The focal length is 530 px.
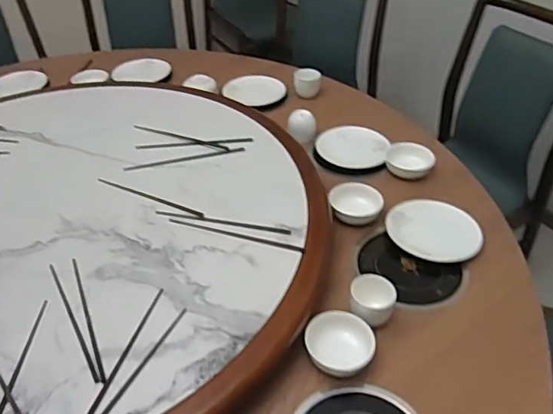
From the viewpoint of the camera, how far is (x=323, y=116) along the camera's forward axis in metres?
1.662

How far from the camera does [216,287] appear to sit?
3.120 ft

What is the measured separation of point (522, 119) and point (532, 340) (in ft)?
3.384

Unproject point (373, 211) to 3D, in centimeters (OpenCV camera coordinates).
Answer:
(21.0, 1.0, 116.4)

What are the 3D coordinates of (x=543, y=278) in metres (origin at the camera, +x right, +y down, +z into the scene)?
(1.270, 0.341, 2.594)

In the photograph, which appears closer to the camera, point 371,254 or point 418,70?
point 371,254

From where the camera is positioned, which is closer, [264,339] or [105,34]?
[264,339]

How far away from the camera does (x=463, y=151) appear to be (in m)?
1.997

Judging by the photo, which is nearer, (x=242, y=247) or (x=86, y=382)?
(x=86, y=382)

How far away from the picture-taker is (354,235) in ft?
3.795

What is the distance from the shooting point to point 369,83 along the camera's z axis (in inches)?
88.30

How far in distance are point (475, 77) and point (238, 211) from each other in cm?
116.0

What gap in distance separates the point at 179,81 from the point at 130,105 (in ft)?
1.199

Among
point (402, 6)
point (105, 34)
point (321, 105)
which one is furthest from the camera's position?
point (105, 34)

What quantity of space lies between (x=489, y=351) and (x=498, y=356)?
0.053 feet

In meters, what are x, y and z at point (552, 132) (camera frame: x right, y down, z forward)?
(0.852, -0.232, 1.672)

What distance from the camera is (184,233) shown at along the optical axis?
105.9cm

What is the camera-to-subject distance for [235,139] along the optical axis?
1331 mm

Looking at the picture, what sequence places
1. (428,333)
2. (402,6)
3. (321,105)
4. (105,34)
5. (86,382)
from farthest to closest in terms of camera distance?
(105,34), (402,6), (321,105), (428,333), (86,382)

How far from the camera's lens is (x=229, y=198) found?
1148mm

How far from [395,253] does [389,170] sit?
0.291 m

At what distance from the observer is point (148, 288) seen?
3.092 feet

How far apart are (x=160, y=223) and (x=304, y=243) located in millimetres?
301
